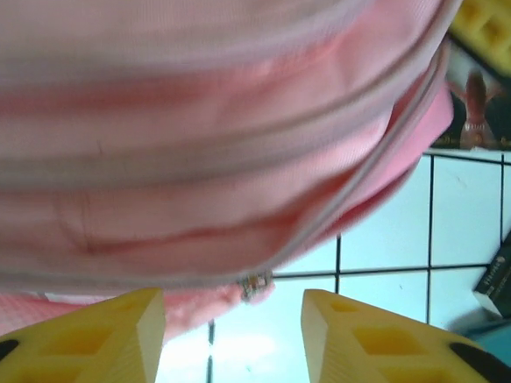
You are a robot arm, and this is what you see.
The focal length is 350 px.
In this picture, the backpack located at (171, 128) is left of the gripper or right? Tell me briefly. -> Left, no doubt.
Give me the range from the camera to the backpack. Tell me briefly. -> Depth: 4.0 in.
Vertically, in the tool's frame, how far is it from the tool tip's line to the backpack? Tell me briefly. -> 1.6 in up in the wrist view.
